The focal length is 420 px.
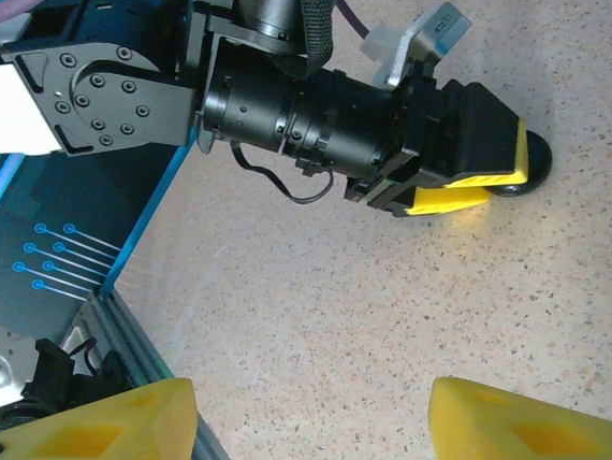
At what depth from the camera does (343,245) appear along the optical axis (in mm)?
383

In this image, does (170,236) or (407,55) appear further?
(170,236)

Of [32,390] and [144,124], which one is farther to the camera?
[32,390]

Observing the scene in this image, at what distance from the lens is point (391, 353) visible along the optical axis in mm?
302

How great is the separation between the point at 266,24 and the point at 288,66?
0.024 meters

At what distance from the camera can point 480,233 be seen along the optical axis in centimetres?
29.6

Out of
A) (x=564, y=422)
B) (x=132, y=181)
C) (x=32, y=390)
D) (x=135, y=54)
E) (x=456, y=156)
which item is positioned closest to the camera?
(x=564, y=422)

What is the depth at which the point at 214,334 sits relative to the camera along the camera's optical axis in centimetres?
45.8

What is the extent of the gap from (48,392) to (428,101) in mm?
457

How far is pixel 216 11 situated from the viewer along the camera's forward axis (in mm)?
196

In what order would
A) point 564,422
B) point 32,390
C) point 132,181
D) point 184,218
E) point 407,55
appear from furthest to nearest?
point 132,181, point 184,218, point 32,390, point 407,55, point 564,422

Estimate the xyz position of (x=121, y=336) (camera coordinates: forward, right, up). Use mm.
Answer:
(613, -272, -158)

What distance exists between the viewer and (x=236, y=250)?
0.499 meters

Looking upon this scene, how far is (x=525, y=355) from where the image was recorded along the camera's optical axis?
0.243 m

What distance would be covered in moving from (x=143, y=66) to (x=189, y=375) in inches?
13.93

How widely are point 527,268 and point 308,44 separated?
18.9cm

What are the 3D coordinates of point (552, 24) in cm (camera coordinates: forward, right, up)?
(33.2, 19.4, 16.2)

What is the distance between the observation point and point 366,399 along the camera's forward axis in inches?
11.79

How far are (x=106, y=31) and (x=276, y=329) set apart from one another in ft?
0.919

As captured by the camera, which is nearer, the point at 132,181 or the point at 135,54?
the point at 135,54

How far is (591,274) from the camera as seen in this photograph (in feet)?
0.782

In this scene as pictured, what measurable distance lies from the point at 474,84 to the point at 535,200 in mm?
93

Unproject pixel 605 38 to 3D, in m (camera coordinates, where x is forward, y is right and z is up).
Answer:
(0.296, 0.210, 0.135)
